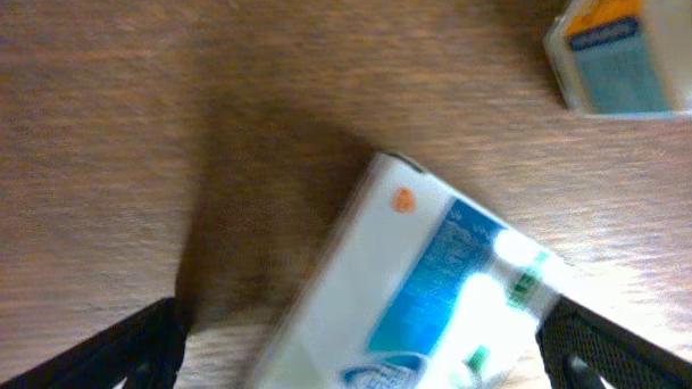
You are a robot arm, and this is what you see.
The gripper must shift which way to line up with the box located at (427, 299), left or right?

Hmm, right.

